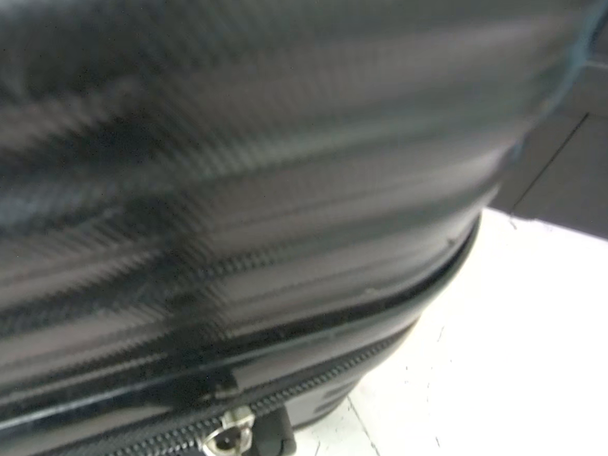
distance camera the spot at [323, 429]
Roughly 0.19 meters from the viewpoint.
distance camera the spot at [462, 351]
Roughly 0.23 meters from the viewpoint.
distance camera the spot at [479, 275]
Roughly 0.27 meters from the viewpoint.
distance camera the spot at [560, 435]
Roughly 0.21 meters from the viewpoint.
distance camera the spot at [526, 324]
Roughly 0.25 meters from the viewpoint.
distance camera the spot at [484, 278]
Roughly 0.27 meters from the viewpoint.
